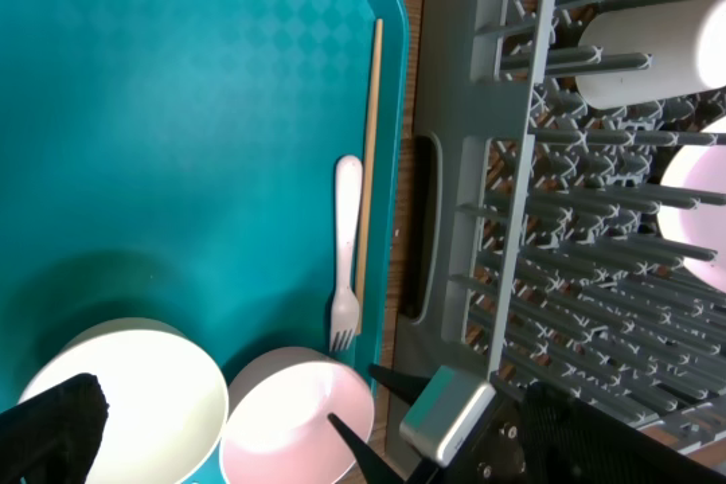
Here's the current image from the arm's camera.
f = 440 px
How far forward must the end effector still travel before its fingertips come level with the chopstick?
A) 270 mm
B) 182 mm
A) 270 mm
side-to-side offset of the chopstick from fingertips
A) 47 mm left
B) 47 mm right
B) 47 mm right
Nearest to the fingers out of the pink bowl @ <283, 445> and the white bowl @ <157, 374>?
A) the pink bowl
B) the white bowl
B) the white bowl
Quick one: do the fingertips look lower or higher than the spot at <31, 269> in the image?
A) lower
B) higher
A) lower
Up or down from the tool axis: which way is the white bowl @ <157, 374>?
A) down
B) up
A) down
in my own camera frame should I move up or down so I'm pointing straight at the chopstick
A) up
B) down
A) up
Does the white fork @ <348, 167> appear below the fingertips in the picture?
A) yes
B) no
B) no
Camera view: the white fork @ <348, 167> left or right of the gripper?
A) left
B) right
B) right
